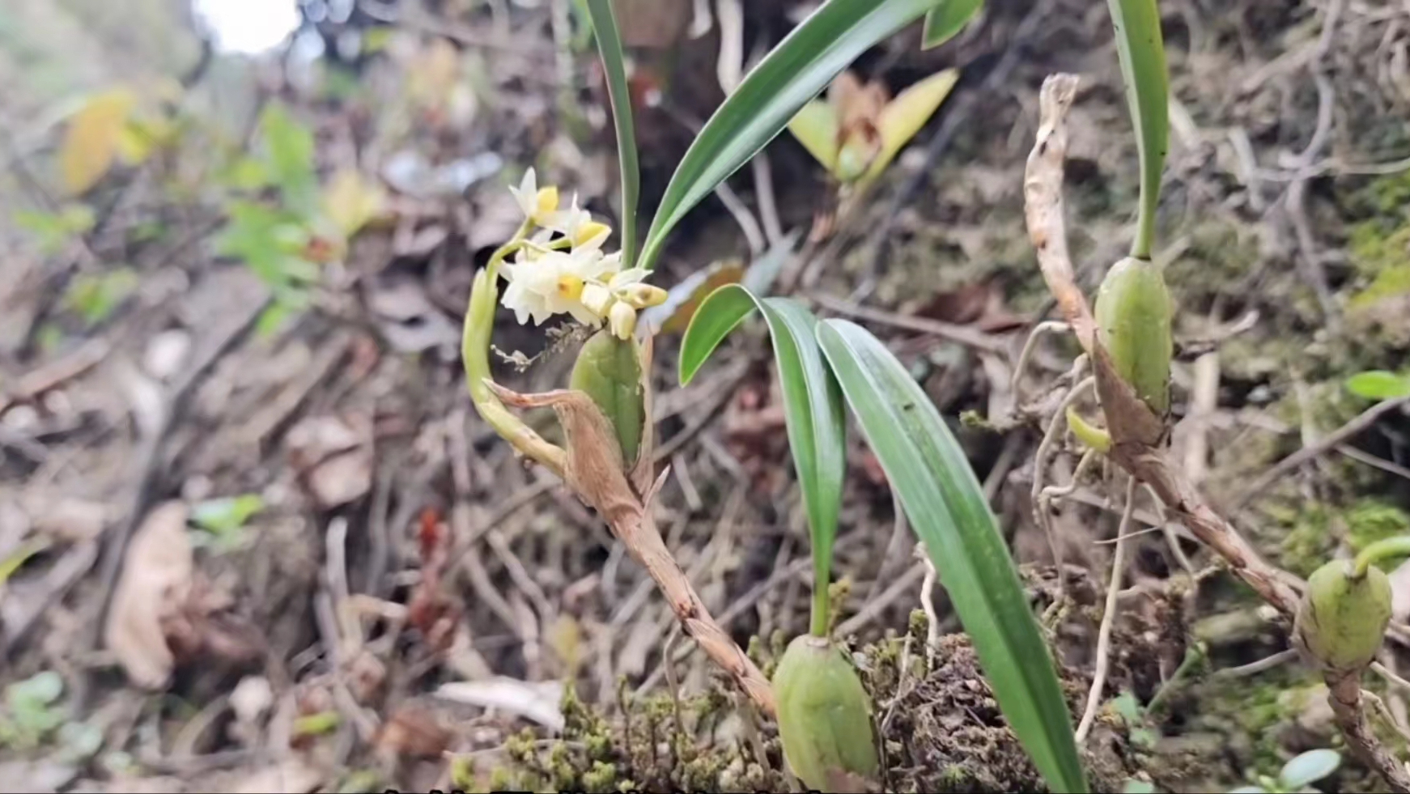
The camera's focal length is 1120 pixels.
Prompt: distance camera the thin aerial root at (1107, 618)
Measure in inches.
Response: 6.5in.

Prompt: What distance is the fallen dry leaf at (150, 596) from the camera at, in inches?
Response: 12.1in.

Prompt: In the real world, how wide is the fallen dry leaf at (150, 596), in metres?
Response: 0.019m.

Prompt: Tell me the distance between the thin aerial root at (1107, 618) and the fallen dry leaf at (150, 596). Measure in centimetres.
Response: 25.6cm.

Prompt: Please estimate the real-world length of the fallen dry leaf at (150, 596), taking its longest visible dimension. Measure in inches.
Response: 2.0in.

